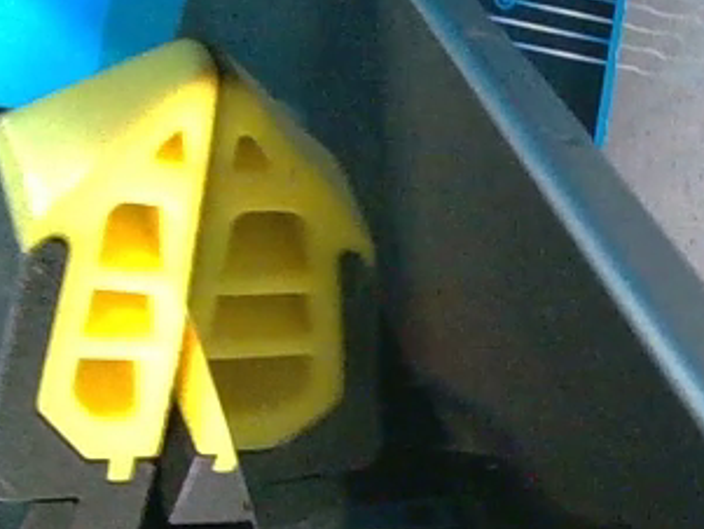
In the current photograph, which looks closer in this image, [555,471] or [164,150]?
[555,471]

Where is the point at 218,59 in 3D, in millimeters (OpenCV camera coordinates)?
(-20, -31, 144)

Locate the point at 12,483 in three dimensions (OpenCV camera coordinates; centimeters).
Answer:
(-4.7, 3.1, 14.0)

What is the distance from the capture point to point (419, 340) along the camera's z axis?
0.454 ft

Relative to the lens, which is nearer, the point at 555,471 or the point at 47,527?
the point at 555,471

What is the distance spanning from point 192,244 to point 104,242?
13 millimetres

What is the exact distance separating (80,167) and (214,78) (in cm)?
2.3

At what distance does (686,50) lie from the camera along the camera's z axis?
1.724 feet

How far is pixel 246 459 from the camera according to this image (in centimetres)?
15.7

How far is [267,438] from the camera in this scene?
0.16 m

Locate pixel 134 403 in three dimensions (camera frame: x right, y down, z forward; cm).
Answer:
(-3.2, 2.1, 14.5)

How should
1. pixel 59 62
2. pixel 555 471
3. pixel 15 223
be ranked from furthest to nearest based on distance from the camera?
pixel 59 62 > pixel 15 223 > pixel 555 471

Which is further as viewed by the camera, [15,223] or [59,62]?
[59,62]

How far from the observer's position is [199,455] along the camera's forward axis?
15.7cm

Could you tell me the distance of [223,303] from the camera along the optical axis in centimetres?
15.1

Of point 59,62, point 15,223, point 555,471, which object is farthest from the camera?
point 59,62

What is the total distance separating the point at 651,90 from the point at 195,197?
1.670 feet

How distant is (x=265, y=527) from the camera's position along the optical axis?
0.532 ft

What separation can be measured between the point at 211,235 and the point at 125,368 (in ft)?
0.08

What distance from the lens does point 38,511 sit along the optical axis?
0.469ft

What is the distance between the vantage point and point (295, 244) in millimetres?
155

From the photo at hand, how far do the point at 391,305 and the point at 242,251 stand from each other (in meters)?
0.03
